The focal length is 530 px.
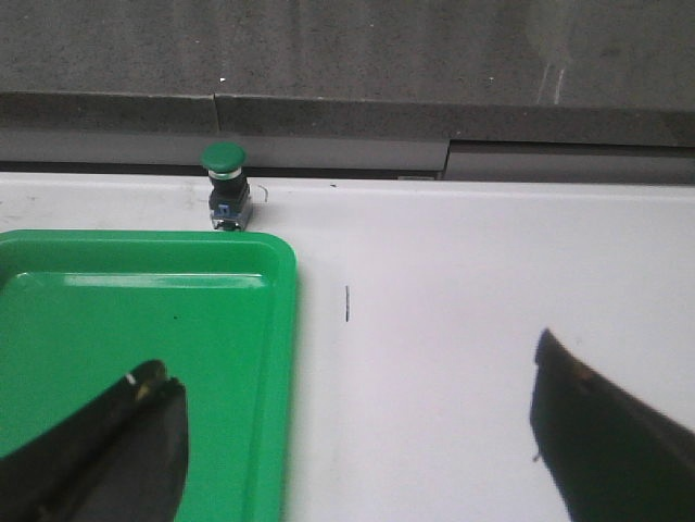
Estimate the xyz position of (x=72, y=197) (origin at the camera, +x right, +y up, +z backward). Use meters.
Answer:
(-0.265, 0.050, -0.525)

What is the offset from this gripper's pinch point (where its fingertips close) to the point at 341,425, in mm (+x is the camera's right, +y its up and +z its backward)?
(-5, -88, -248)

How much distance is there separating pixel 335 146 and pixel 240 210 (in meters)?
0.123

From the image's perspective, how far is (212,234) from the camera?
0.448 metres

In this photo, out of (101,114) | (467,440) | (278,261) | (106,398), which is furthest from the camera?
(101,114)

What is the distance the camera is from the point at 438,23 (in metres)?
0.619

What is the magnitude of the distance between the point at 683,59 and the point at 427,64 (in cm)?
27.6

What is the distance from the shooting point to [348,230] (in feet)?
1.652

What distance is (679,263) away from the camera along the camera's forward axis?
48.4 centimetres

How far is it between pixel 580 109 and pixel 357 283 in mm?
259

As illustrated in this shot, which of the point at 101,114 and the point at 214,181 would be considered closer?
the point at 214,181

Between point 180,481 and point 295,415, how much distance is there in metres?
0.256

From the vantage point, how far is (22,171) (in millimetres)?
557

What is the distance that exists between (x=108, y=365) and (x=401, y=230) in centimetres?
27.3

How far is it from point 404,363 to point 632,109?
0.318 m

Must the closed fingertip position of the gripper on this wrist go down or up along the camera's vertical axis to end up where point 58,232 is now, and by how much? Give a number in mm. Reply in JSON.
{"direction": "up", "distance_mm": 45}

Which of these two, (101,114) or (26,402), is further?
(101,114)

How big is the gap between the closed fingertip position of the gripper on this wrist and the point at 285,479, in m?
0.252

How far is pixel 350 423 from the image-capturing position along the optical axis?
366 millimetres

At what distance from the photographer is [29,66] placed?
511 millimetres

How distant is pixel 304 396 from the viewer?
379mm

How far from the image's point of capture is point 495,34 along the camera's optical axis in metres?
0.601

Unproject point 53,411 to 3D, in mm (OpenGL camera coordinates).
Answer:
(-196, -110, -363)

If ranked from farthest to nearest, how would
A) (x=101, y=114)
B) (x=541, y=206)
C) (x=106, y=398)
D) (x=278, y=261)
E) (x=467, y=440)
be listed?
(x=541, y=206) → (x=101, y=114) → (x=278, y=261) → (x=467, y=440) → (x=106, y=398)

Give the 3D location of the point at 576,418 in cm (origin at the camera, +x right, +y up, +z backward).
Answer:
(4.1, -3.0, -9.5)

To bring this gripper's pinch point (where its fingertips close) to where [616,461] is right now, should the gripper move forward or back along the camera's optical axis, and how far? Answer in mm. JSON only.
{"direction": "back", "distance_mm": 34}

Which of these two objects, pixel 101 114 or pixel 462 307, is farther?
pixel 101 114
